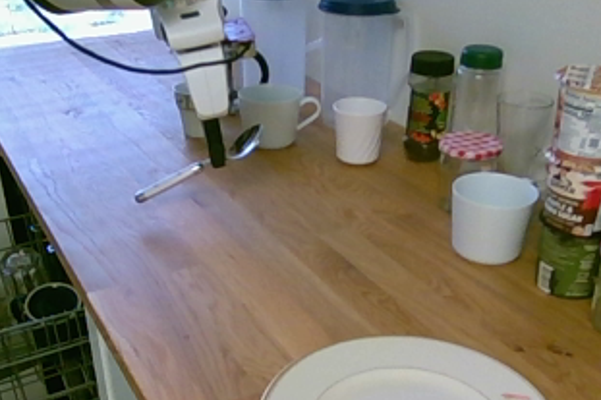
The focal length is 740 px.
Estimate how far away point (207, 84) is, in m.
0.83
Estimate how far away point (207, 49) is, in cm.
82.6
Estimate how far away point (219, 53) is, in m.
0.82
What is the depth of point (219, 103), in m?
0.84
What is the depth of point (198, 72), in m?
0.82
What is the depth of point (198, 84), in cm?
82.8
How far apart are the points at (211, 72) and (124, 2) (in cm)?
11.7
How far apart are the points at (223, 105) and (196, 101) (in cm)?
3.1
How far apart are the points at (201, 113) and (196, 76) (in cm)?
4.1
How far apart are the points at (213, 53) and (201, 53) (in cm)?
1.3
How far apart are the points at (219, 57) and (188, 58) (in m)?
0.03
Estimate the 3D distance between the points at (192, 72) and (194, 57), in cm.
1.7
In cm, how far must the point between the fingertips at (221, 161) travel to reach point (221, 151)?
2.0
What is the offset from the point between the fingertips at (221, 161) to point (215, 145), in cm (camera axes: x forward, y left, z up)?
-2.6, 0.5, 1.5
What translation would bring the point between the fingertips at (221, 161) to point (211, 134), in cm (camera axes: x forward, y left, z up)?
-3.9, 0.9, 2.7
